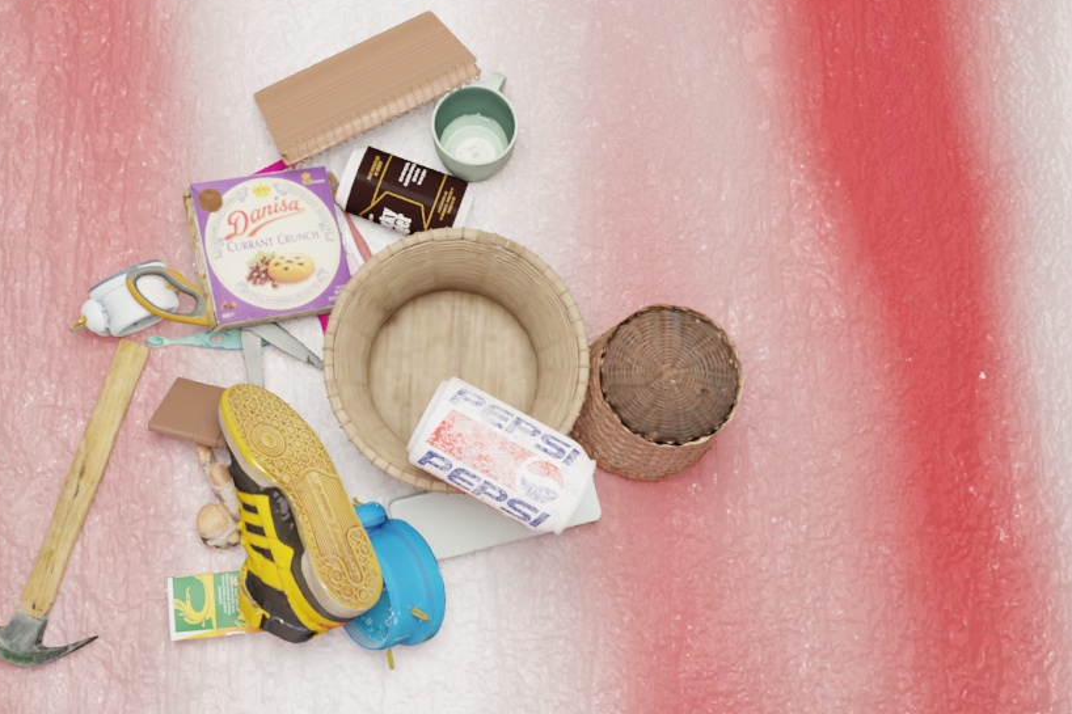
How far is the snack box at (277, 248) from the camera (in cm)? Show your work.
Edge pixels: (196, 260), (342, 233)
Actual size parallel to the image plane ~ 14.7 cm
Size in pixels = sqrt((342 - 196)**2 + (260 - 233)**2) = 148 px
Focal length ~ 1200 px
Depth = focal length * actual size / size in pixels = 1200 * 14.7 / 148 = 119.2 cm
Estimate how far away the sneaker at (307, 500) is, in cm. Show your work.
Edge pixels: (265, 388), (294, 642)
Actual size parallel to the image plane ~ 23.6 cm
Size in pixels = sqrt((294 - 265)**2 + (642 - 388)**2) = 256 px
Depth = focal length * actual size / size in pixels = 1200 * 23.6 / 256 = 110.6 cm
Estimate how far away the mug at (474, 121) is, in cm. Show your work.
Edge pixels: (484, 74), (484, 180)
Actual size parallel to the image plane ~ 10.7 cm
Size in pixels = 180 - 74 = 106 px
Depth = focal length * actual size / size in pixels = 1200 * 10.7 / 106 = 121.1 cm
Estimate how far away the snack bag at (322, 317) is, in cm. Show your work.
Edge pixels: (258, 170), (328, 329)
Actual size parallel to the image plane ~ 18.0 cm
Size in pixels = sqrt((328 - 258)**2 + (329 - 170)**2) = 174 px
Depth = focal length * actual size / size in pixels = 1200 * 18.0 / 174 = 124.1 cm
